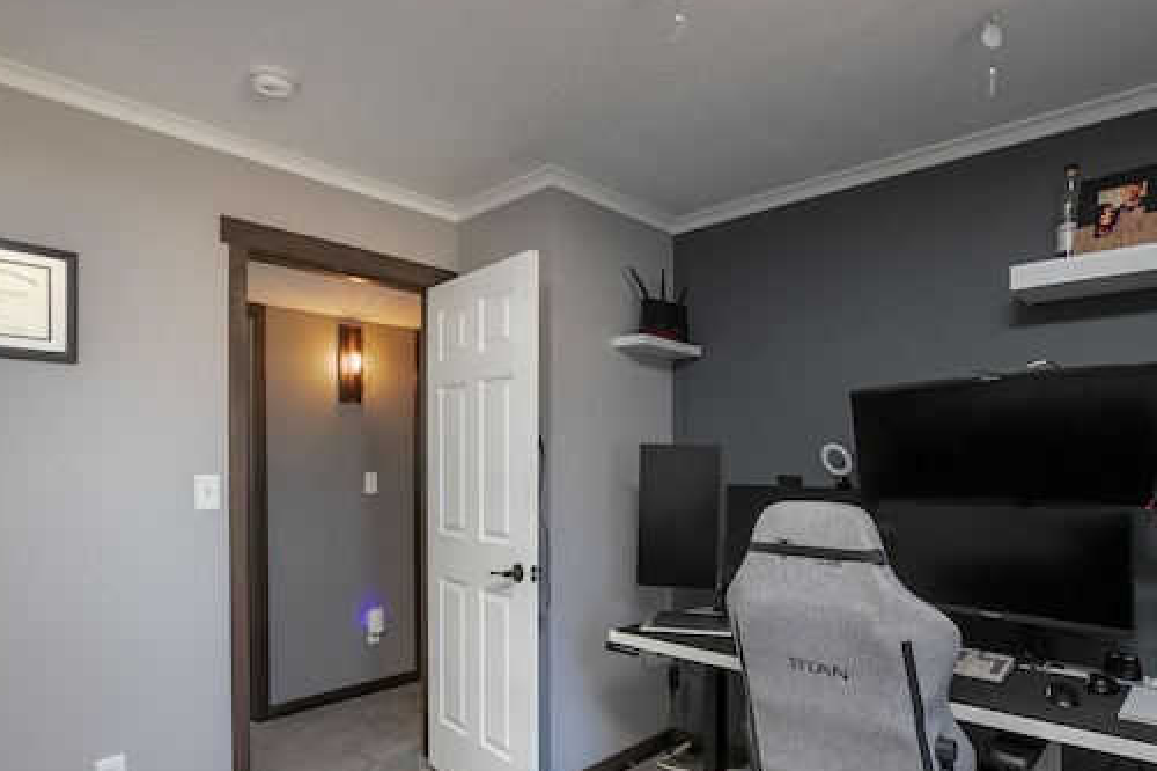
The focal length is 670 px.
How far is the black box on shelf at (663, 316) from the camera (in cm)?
303.1
